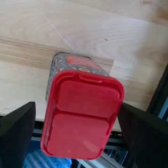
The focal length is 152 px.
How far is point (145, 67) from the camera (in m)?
0.178
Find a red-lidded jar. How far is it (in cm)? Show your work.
Pixel: (81, 109)
Edge pixels: (47, 102), (117, 115)
Size in pixels = √((117 - 47)² + (115 - 102)²) = 71 px
True size ≈ 4.7 cm
Depth = focal length · true size / size in pixels = 152 · 4.7 / 71 = 10.1 cm
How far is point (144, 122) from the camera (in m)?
0.076
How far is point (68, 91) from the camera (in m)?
0.092
